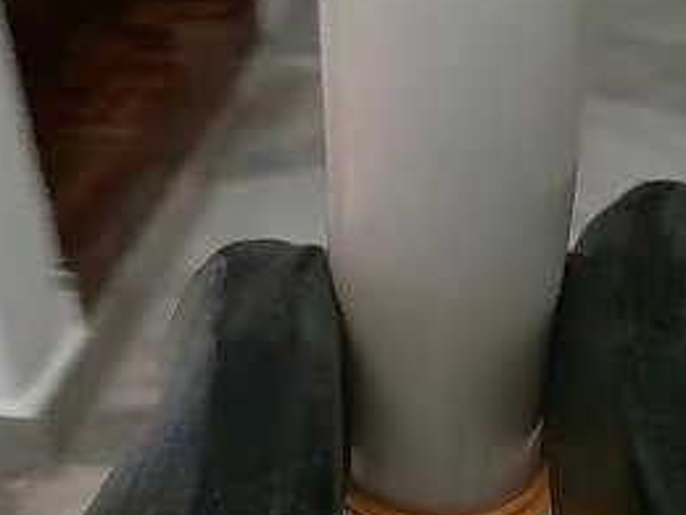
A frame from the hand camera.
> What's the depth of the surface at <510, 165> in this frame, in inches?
Estimated at 3.1in.
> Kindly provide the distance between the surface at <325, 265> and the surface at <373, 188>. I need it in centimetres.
Straight line: 1.3cm.
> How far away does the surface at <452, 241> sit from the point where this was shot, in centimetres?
It's roughly 8.2cm from the lens.
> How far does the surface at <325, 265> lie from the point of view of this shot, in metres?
About 0.093m from the camera.
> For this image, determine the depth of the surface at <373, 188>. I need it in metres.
Depth: 0.082m.
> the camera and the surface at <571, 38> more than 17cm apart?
no
